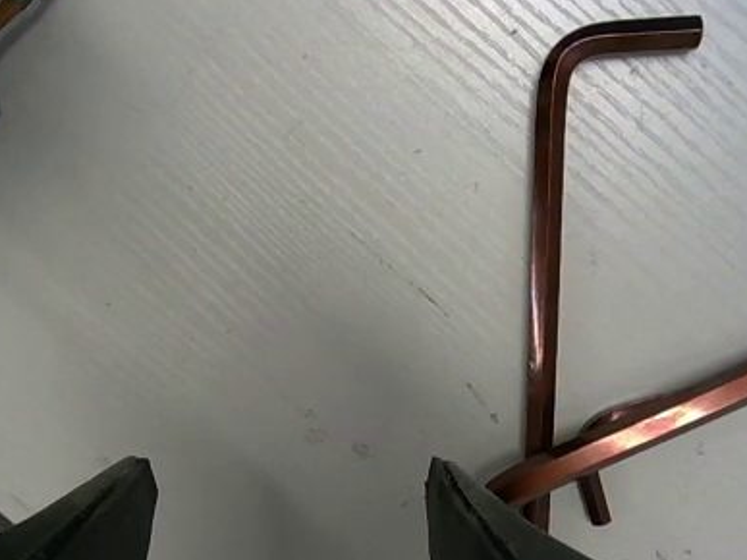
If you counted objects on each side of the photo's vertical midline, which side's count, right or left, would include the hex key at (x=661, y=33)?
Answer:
right
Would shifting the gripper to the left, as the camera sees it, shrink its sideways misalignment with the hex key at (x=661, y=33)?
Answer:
no
